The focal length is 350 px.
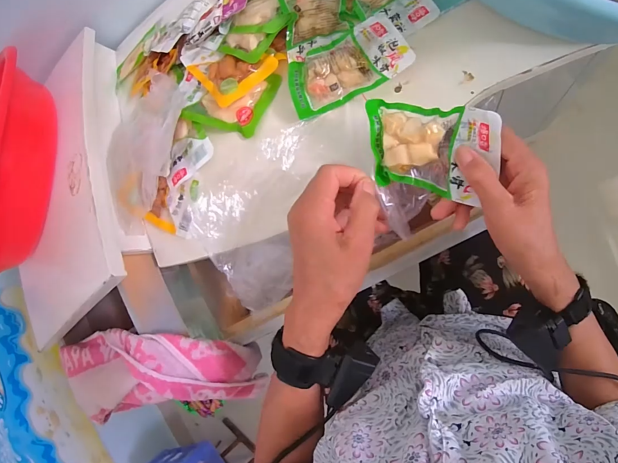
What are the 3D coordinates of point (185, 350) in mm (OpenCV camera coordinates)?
(-151, 135, 376)

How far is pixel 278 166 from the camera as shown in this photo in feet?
1.14

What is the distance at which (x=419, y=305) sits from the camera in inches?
19.89

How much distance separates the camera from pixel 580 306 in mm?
226

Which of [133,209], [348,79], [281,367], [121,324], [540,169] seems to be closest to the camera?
[540,169]

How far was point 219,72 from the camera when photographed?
0.36 metres

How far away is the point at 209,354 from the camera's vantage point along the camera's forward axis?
1.284 feet

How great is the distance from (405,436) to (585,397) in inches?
8.42

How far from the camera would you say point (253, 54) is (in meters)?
0.35

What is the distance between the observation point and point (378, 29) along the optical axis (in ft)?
1.01

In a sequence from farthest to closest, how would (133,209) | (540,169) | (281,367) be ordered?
(133,209) > (281,367) > (540,169)

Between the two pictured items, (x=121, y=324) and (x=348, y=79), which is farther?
(x=121, y=324)

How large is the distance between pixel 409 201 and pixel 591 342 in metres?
0.26

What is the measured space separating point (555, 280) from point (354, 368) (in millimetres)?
193

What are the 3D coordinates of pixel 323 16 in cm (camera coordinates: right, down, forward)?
(0.4, -23.5, 32.7)

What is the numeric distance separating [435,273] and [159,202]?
0.40 m

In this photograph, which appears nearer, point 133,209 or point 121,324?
point 133,209

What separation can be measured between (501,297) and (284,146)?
335mm

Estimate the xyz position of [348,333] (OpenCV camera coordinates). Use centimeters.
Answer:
(5.5, 14.8, 48.6)

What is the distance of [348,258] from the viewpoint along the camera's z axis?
0.875 ft

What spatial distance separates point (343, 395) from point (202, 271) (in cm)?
26.7

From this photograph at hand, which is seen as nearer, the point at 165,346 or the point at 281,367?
the point at 281,367

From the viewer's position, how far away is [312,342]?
0.917ft
